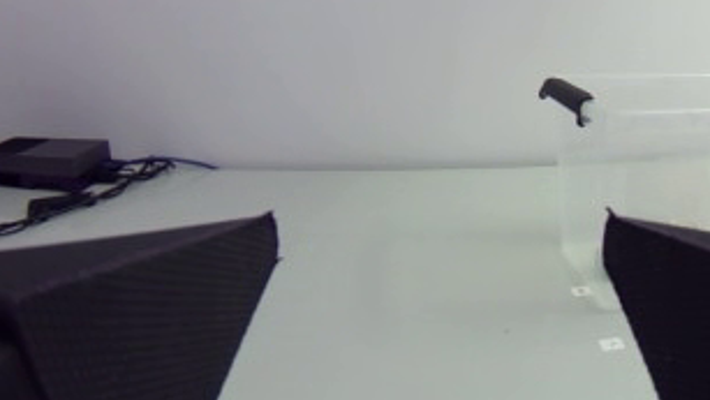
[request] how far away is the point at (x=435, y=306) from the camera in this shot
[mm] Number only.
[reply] 448
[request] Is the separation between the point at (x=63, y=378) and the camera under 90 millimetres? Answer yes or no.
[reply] Yes
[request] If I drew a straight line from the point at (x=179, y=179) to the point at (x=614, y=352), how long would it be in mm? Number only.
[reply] 670
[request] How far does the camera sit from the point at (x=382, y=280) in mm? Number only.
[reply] 497
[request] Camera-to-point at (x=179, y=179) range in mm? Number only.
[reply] 807
